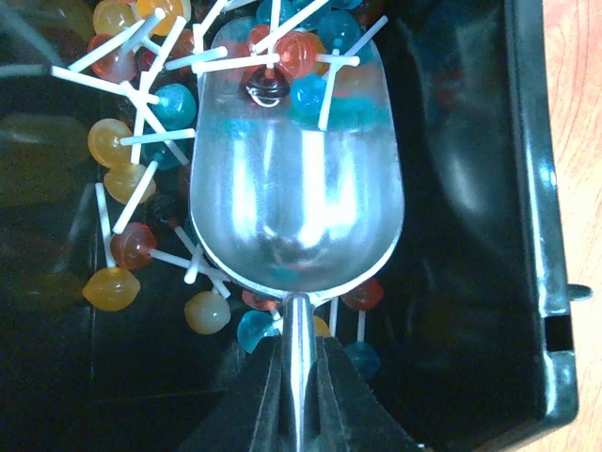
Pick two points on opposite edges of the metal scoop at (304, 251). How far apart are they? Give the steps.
Actual size ≈ 4.7 cm
Edge pixels: (221, 267), (399, 235)
Size in pixels = sqrt((399 - 221)^2 + (267 - 235)^2) = 181 px
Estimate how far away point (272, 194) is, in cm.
10.8
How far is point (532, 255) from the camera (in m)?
0.071
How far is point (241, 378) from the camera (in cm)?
7.1
